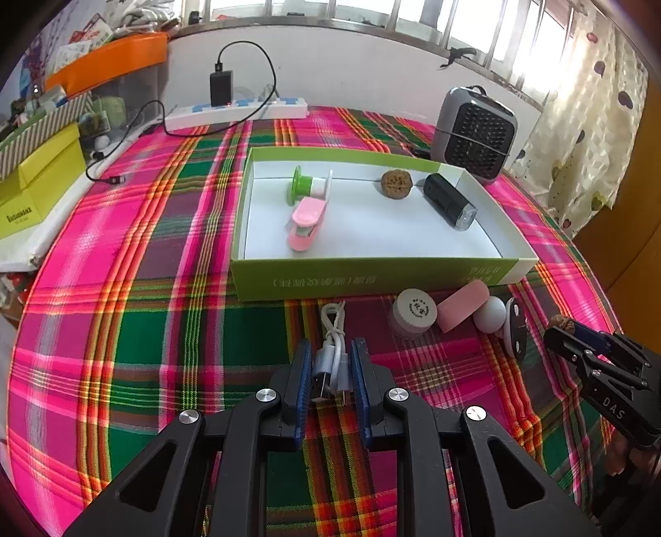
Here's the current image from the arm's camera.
1. If I'm looking through this camera, how far away is the brown wrinkled walnut?
A: 22.2 centimeters
B: 38.1 centimeters
A
2. Report the point-to-point distance between the white ball at x=490, y=315 and the green-and-white spool at x=310, y=186.
A: 31.3 centimeters
B: 16.2 centimeters
B
3. Do you know how wide the round white jar is?
A: 1.9 centimeters
B: 3.0 centimeters
C: 1.2 centimeters
D: 4.7 centimeters
B
